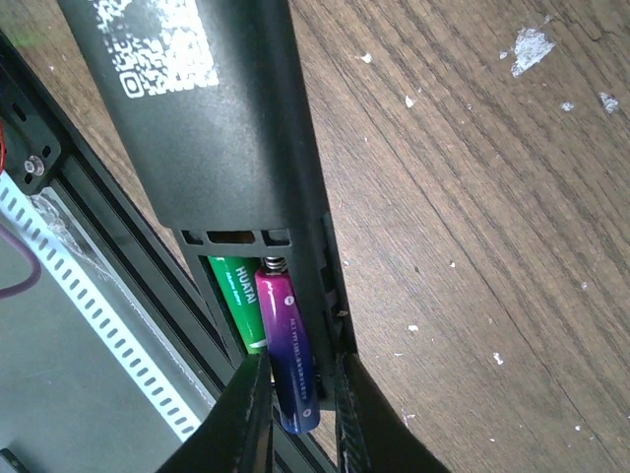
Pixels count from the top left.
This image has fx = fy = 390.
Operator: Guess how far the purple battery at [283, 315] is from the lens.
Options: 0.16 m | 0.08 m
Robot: 0.08 m
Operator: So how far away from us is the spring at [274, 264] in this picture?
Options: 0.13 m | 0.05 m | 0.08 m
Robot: 0.08 m
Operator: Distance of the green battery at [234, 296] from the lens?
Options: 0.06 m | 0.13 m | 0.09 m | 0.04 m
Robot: 0.09 m
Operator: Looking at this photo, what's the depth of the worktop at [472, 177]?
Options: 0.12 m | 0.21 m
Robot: 0.21 m
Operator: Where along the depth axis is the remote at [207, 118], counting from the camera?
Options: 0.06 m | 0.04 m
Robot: 0.06 m
